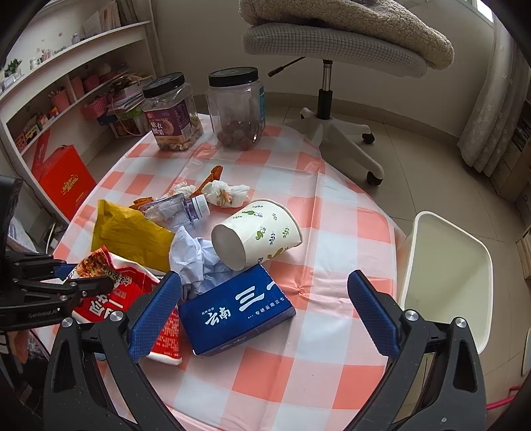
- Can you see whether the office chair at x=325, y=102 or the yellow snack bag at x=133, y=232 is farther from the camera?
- The office chair is further away.
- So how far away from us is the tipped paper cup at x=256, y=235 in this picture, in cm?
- Estimated at 20.0 cm.
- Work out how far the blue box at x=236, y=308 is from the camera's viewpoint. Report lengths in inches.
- Somewhere near 7.0 in.
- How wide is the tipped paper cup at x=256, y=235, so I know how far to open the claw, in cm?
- I'd say 6.2 cm.
